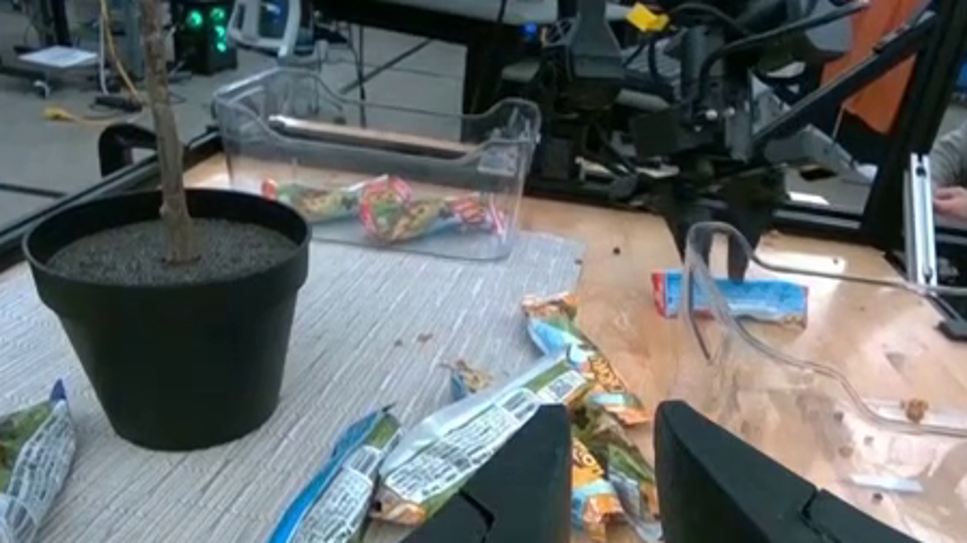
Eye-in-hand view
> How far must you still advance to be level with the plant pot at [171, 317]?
about 17 centimetres
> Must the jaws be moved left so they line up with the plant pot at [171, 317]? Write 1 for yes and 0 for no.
1
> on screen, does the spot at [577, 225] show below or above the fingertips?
above
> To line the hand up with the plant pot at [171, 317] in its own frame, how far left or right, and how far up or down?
16 centimetres left and 5 centimetres down
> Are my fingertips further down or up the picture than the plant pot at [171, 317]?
down
